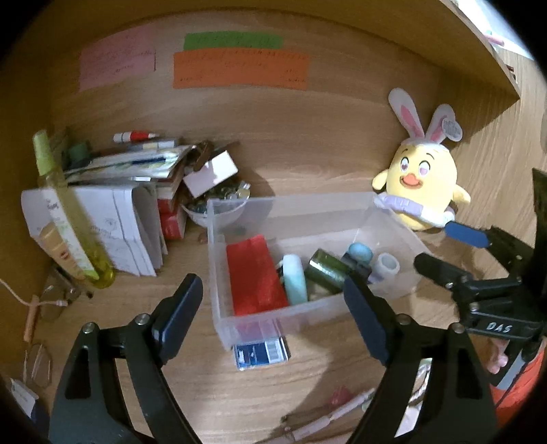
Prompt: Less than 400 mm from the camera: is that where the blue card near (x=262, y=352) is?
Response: yes

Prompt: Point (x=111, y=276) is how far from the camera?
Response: 225 mm

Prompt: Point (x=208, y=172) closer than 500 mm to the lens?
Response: yes

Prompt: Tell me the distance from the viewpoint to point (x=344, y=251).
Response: 311 mm

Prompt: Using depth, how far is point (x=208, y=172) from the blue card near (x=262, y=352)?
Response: 229 mm

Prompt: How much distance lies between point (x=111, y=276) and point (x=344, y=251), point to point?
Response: 351 mm

